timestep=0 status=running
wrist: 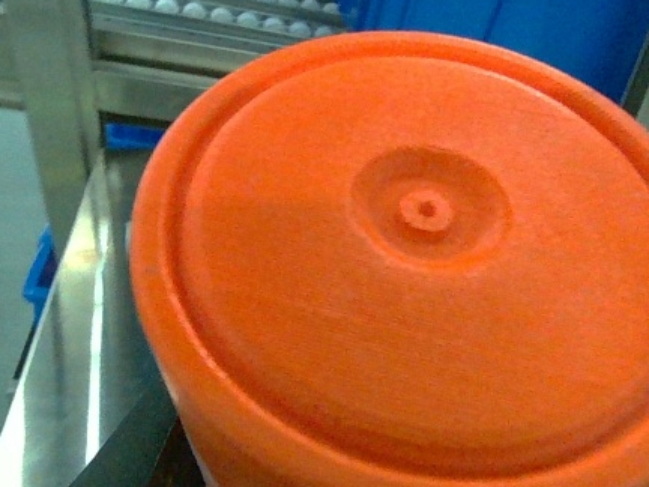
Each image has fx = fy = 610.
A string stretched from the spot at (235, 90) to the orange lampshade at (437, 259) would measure 3 cm.
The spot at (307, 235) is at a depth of 6 cm.
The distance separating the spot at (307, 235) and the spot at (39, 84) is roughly 56 cm.
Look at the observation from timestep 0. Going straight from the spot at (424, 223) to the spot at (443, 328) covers 1 cm.
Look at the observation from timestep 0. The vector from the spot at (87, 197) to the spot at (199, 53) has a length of 20 cm.
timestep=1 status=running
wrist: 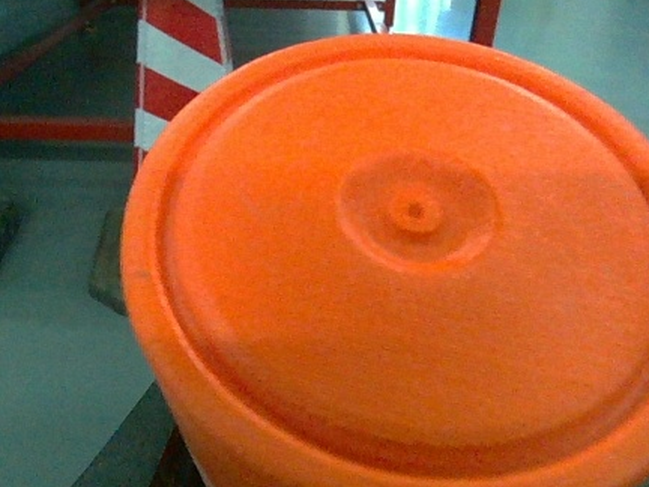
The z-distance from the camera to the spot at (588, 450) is 7 cm.
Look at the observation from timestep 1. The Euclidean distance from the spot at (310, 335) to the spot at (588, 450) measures 3 cm.
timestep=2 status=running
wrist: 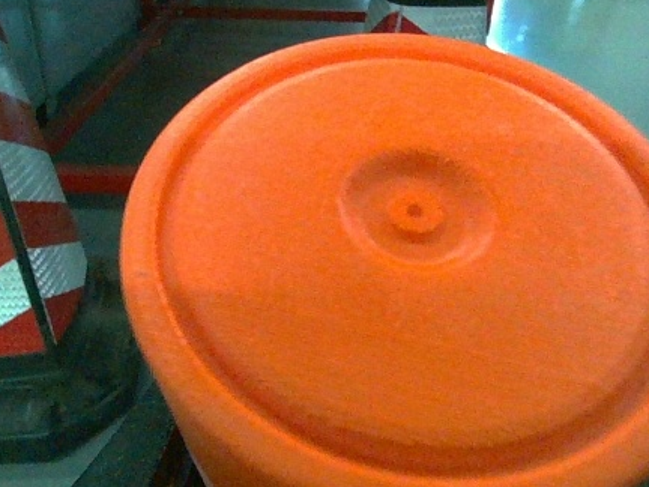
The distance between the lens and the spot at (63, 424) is 70 cm.
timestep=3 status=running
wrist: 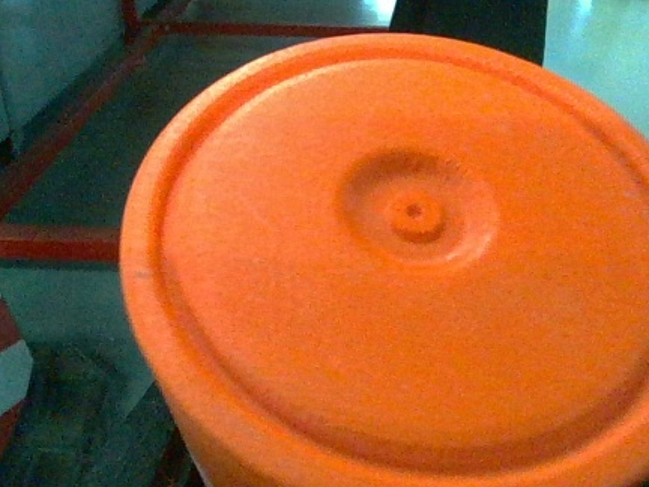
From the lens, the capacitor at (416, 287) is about 6 cm away.
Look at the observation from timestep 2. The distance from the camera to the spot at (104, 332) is 82 cm.
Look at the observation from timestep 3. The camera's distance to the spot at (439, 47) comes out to 6 cm.
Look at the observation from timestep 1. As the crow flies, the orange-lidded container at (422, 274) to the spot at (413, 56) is 2 cm.
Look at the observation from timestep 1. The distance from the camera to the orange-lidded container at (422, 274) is 6 cm.
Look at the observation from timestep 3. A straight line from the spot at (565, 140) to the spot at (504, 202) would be 1 cm long.
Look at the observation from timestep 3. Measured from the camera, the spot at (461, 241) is 6 cm away.
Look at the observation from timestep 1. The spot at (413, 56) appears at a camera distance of 6 cm.
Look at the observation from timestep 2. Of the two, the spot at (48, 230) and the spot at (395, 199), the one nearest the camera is the spot at (395, 199).
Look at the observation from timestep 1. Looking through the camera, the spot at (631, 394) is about 6 cm away.
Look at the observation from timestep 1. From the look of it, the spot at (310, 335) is 7 cm from the camera.
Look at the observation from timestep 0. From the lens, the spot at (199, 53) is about 60 cm away.
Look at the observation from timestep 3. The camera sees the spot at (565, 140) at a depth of 6 cm.
